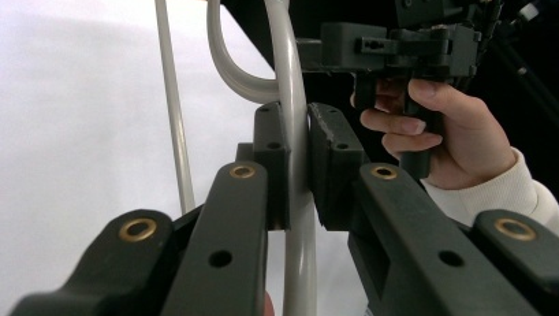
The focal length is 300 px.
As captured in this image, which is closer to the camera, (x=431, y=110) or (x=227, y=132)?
(x=431, y=110)

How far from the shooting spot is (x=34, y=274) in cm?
16.2

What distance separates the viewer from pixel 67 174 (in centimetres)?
20.2

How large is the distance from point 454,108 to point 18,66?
0.319 m

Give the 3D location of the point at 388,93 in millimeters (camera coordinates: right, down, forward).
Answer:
(89, -52, 241)

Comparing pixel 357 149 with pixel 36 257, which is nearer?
pixel 357 149

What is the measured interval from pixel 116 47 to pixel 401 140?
0.291m

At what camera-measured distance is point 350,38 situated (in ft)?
0.537

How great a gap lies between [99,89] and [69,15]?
9.3 cm

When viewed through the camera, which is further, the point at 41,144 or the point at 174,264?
the point at 41,144

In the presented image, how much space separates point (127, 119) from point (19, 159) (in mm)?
88

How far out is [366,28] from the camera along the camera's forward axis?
0.553ft

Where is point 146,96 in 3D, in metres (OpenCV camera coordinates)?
(-0.132, -0.061, 0.294)

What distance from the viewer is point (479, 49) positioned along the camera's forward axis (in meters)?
0.215

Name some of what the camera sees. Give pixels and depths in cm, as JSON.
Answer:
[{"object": "grey rod", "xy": [290, 80], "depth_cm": 10.8}]

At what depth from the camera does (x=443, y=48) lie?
16.8 cm

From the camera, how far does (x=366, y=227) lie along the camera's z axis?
0.078m

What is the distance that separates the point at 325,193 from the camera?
87mm
